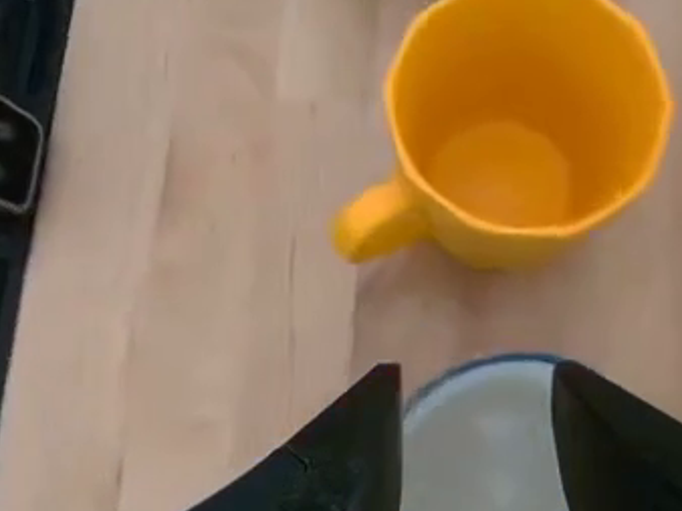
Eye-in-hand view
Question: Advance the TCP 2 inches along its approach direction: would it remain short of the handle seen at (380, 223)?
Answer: yes

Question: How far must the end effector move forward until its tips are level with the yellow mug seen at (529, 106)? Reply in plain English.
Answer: The axial distance from the jaws to the yellow mug seen at (529, 106) is 198 millimeters.

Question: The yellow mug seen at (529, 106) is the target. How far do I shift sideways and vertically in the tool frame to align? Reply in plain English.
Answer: The in-plane displacement from the gripper axis to the yellow mug seen at (529, 106) amounts to 35 millimeters right and 23 millimeters up.

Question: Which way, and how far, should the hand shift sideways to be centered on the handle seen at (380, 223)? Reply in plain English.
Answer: Lining my fingers up with the handle seen at (380, 223) takes a sideways move of 25 millimeters left.

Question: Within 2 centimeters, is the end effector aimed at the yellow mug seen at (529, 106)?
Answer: no

